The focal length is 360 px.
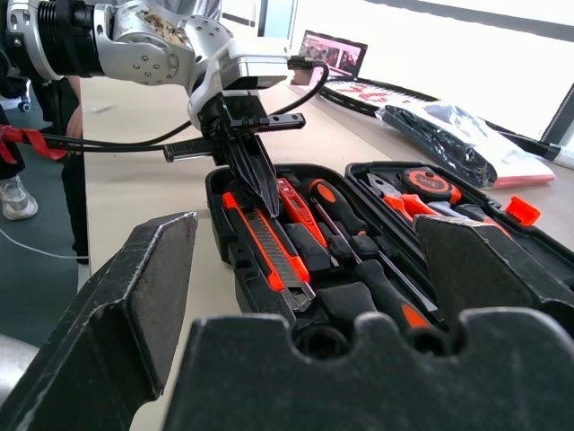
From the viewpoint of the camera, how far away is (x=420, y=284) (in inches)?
9.81

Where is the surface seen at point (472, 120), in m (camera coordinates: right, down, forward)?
(0.311, -0.152, 0.574)

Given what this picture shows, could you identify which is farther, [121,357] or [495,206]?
[495,206]

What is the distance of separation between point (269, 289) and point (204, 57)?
195 millimetres

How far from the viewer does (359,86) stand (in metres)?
0.76

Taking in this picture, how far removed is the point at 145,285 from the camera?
6.4cm

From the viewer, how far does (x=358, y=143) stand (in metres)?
0.55

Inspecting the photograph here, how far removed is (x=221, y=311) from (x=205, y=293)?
0.061 feet

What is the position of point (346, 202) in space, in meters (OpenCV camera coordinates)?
(0.058, -0.010, 0.319)

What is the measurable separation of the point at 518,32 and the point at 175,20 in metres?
0.71

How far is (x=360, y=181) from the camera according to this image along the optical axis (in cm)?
34.5

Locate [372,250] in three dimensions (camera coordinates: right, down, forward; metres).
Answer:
(0.069, 0.029, 0.270)

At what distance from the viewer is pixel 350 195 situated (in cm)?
33.5

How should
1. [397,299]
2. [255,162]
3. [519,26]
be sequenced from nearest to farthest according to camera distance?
[397,299], [255,162], [519,26]

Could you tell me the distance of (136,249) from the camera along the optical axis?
6.9cm

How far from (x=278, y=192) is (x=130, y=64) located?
0.534 feet

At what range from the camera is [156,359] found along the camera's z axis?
6.7 cm

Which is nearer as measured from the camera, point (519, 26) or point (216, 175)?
point (216, 175)

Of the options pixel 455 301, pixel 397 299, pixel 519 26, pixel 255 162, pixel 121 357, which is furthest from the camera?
pixel 519 26

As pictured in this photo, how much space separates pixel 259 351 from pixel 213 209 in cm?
23.5

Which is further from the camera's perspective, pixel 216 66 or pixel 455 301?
pixel 216 66

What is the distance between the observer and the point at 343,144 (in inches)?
21.42

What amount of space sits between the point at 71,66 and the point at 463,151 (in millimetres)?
460
